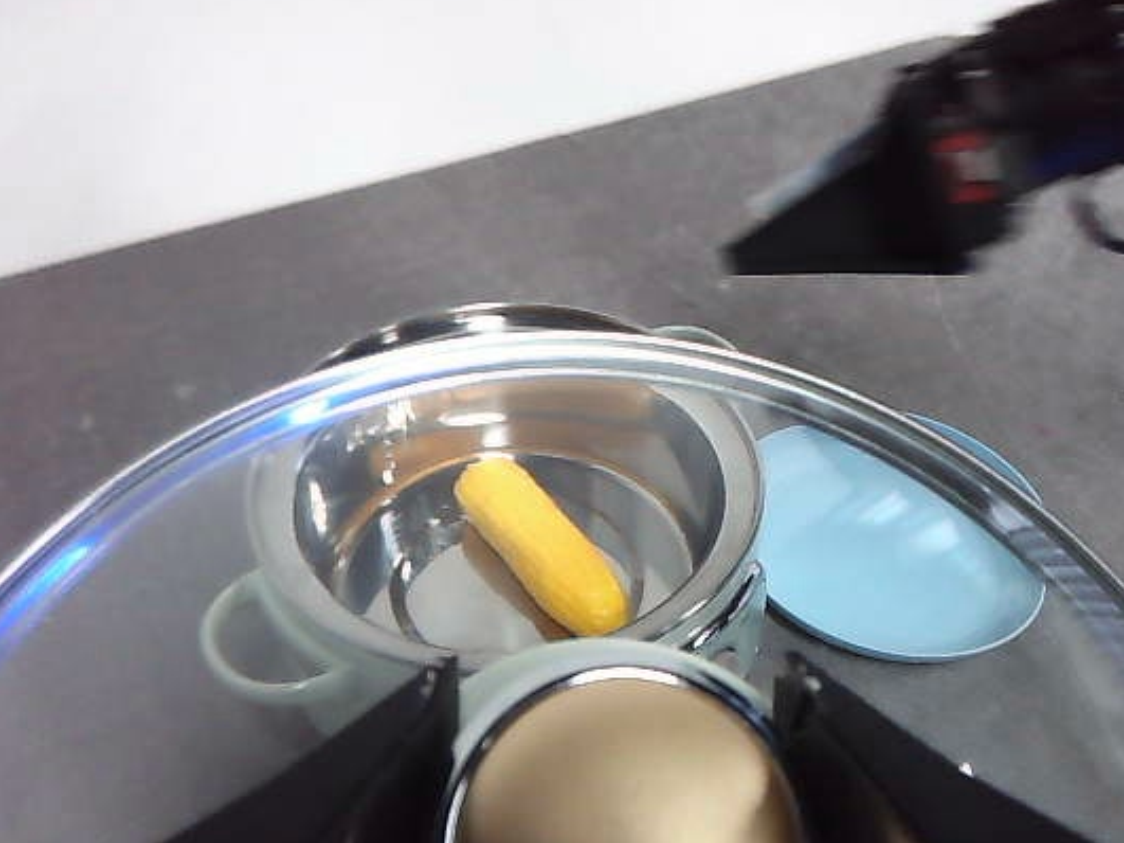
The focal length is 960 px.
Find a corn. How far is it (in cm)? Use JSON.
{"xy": [545, 549], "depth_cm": 47.8}
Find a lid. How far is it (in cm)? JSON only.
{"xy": [130, 680], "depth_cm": 51.9}
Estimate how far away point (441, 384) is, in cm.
20.1
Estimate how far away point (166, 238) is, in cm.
81.1
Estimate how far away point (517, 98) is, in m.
0.910
